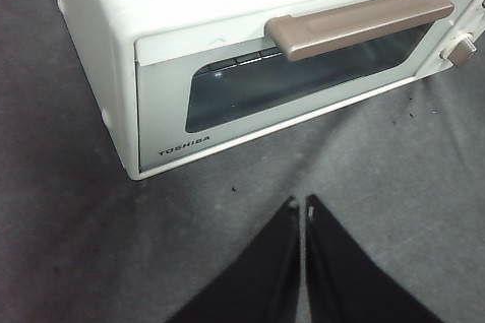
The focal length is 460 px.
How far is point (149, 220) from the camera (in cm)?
37.7
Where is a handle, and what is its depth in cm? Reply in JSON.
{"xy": [306, 37], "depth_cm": 26.7}
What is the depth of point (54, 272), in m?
0.338
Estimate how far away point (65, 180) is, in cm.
37.8
